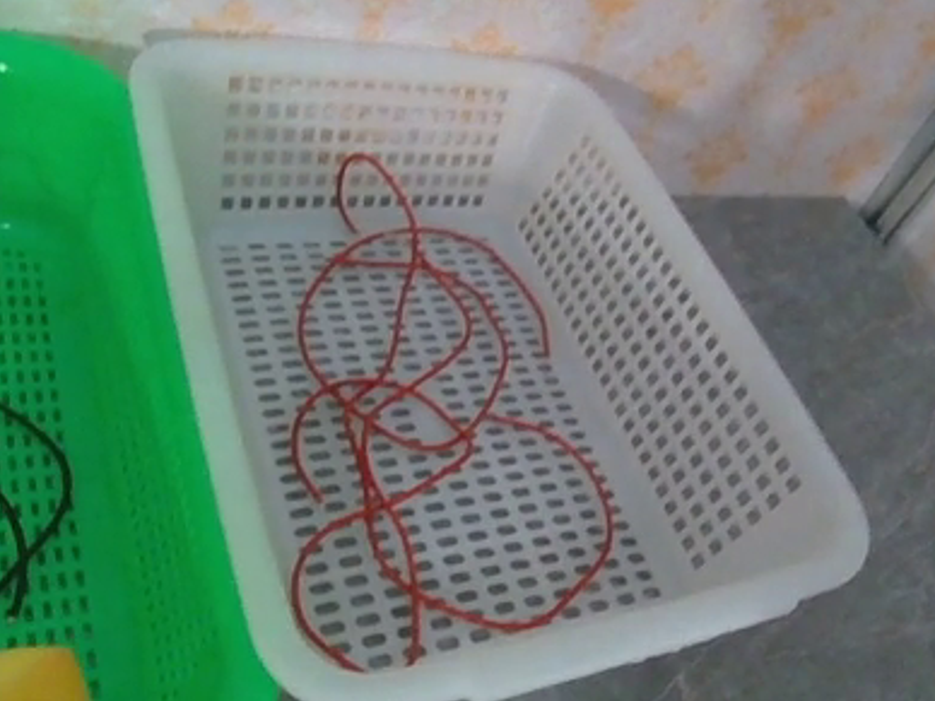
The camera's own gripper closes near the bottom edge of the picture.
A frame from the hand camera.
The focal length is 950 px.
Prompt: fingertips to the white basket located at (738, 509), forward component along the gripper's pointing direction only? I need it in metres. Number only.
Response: 0.307

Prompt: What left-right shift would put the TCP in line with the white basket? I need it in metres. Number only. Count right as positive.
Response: 0.096

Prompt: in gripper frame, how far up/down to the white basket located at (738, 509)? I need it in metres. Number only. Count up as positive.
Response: -0.198

